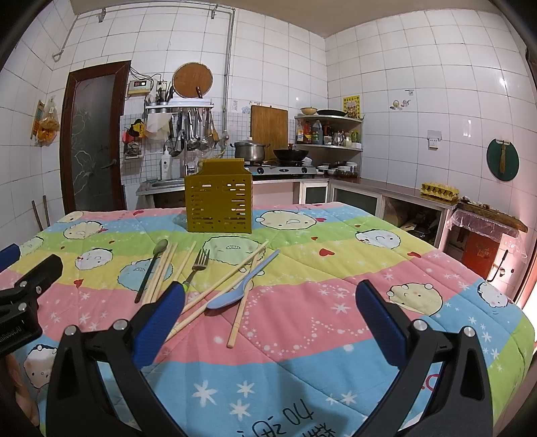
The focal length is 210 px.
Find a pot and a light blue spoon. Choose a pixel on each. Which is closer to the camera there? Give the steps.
Pot: at (250, 151), depth ≈ 154.3 cm
Light blue spoon: at (235, 294), depth ≈ 24.0 cm
Comparison: 24.0 < 154.3
Closer to the camera: light blue spoon
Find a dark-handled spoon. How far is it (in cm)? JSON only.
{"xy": [161, 246], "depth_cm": 35.2}
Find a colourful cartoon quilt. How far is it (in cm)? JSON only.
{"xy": [306, 367], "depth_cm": 14.6}
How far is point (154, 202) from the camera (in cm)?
124.6
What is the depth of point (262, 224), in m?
0.508
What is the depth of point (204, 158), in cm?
170.2
